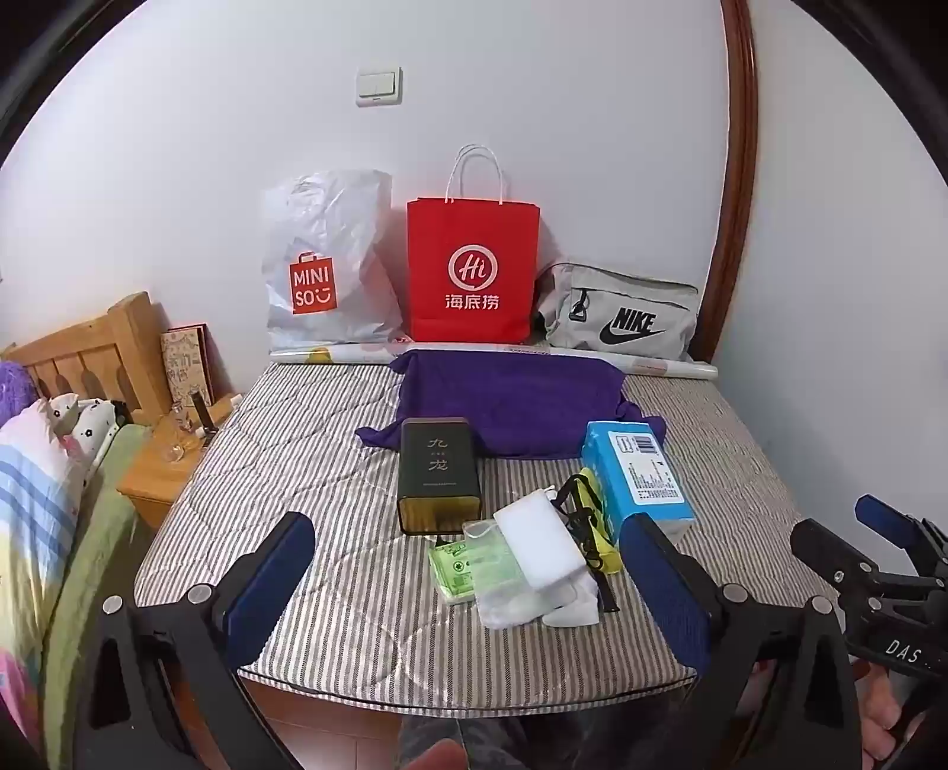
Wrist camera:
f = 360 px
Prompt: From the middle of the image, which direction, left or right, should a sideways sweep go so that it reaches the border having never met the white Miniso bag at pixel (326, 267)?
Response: Right.

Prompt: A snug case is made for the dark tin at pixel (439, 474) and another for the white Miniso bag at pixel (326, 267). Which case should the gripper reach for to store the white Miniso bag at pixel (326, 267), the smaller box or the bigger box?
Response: The bigger box.

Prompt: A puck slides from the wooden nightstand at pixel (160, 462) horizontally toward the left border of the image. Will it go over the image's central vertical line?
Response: No.

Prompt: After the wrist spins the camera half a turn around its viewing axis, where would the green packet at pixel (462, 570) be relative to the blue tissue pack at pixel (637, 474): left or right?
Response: Right.

